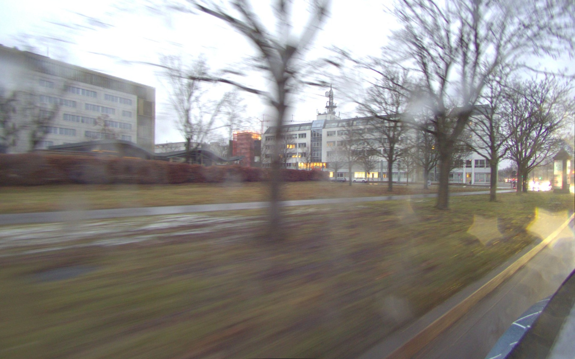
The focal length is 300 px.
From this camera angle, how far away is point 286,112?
21.2ft

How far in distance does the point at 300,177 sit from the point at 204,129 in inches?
663

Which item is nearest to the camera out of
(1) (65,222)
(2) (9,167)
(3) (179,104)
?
(1) (65,222)

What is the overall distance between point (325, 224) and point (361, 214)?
2916 mm

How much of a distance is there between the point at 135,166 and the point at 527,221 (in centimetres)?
2535

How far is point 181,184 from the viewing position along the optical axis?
1110 inches

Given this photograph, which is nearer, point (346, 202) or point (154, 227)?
point (154, 227)

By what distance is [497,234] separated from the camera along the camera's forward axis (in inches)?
293

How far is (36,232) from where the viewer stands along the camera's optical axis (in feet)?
21.7

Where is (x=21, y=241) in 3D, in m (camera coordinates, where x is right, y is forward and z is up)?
(-5.32, 6.03, -1.27)

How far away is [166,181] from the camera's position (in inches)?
1089

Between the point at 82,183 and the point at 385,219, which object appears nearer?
the point at 385,219

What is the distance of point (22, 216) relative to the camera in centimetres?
872

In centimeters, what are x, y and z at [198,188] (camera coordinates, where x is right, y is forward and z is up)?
(-718, 2513, -97)

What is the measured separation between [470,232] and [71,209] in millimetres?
12565

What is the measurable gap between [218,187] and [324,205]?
16.2m

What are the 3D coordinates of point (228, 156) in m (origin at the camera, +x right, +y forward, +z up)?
(-7.32, 39.69, 2.58)

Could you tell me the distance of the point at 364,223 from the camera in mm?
8769

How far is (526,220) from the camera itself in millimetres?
9918

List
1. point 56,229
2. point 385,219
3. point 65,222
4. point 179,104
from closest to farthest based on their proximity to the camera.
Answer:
point 56,229, point 65,222, point 179,104, point 385,219

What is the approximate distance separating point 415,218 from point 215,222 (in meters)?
6.62

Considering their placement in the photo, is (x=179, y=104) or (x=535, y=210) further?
(x=535, y=210)

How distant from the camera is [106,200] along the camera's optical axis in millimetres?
13665
